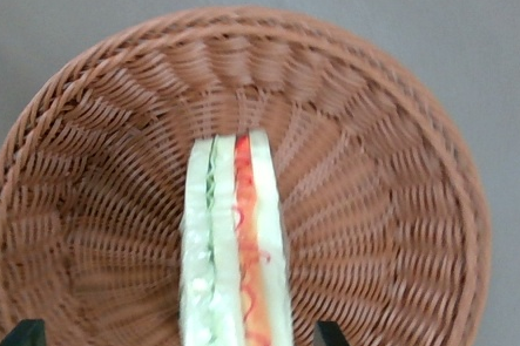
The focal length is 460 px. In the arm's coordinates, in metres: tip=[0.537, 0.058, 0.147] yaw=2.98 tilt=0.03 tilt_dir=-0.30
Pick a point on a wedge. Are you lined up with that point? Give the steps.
Wedge: pixel (235, 272)
Going straight down, the gripper lands at: (193, 276)
Gap right in the picture ≈ 0.019 m
Gap up in the picture ≈ 0.002 m
Picture right, in the arm's axes = (cos(yaw), sin(yaw)) = (cos(2.98), sin(2.98)) = (-0.987, 0.161)
Picture up, in the arm's axes = (-sin(yaw), cos(yaw)) = (-0.161, -0.987)
Move = gap right × picture right + gap up × picture up = 0.019 × (-0.987, 0.161) + 0.002 × (-0.161, -0.987) = (-0.019, 0.001) m
Goal = tip + move = (0.537, 0.058) + (-0.019, 0.001) = (0.518, 0.059) m
Length of the move = √((-0.019)² + 0.001²) = 0.019 m
Lined up (within 0.02 m)? 0.019 < 0.02, so yes
